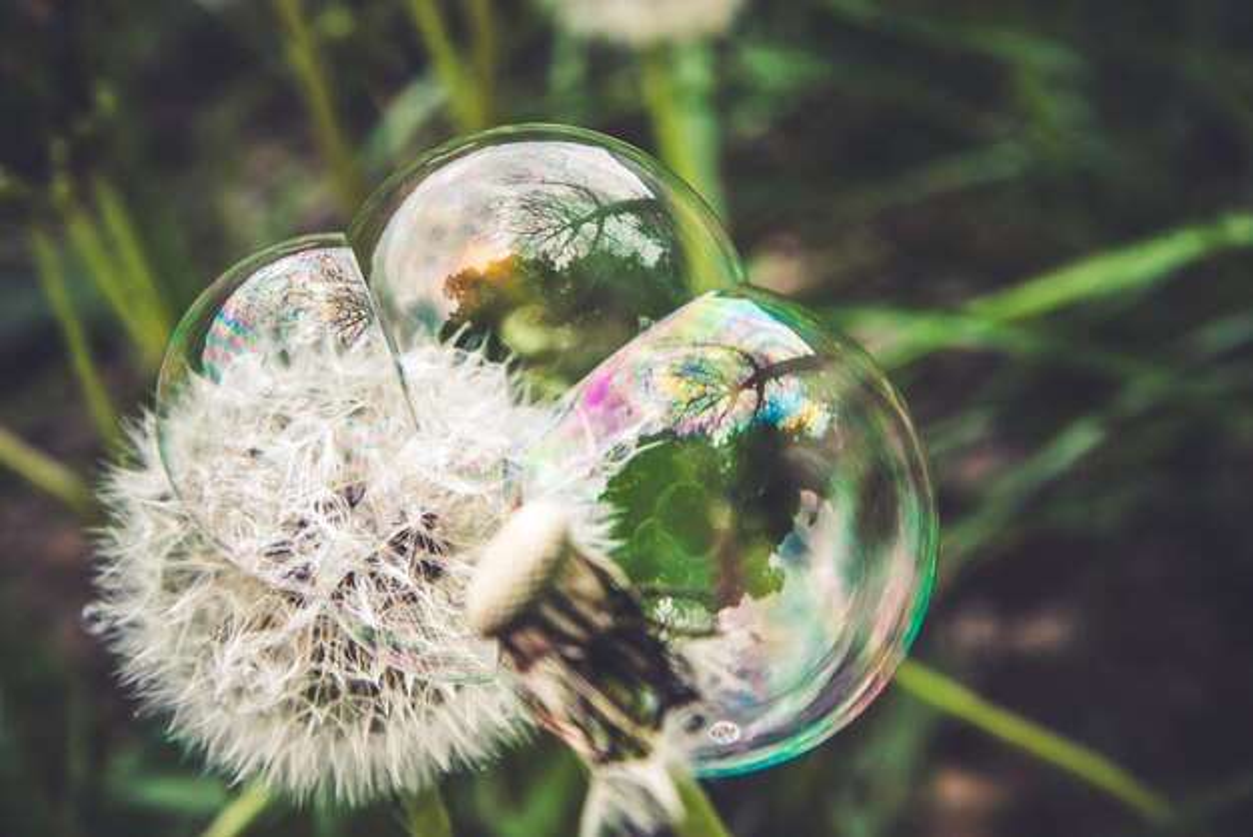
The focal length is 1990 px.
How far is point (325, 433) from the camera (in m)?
0.182
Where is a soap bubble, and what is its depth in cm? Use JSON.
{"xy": [751, 513], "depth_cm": 17.5}
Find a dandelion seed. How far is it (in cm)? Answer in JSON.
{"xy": [305, 643], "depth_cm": 17.7}
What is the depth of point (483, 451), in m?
0.177
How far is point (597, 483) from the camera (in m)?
0.174
